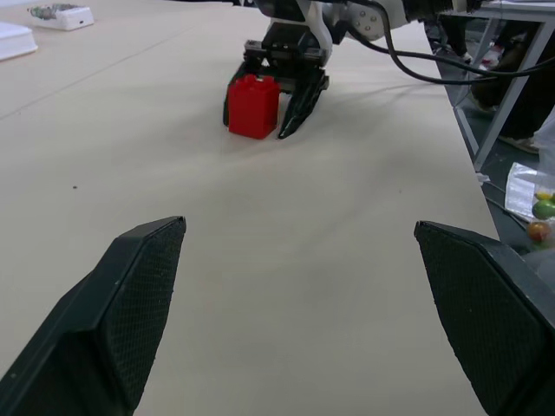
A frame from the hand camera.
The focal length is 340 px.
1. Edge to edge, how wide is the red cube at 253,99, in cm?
4.2cm
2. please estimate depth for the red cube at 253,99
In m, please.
0.274m
